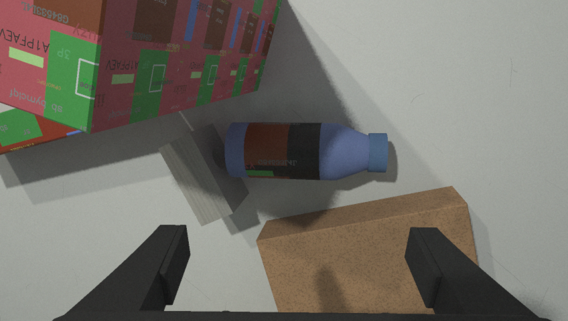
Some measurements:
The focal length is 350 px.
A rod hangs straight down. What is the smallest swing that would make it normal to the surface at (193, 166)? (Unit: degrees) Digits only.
0
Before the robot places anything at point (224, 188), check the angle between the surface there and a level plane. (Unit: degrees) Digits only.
89
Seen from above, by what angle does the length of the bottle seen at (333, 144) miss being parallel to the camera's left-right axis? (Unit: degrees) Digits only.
1
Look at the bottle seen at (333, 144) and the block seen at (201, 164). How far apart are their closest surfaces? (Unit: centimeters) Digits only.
0.6
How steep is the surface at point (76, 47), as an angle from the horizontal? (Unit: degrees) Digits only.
0
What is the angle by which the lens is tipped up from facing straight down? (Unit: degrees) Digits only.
18
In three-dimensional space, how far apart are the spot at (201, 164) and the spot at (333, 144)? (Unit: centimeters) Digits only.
10.2
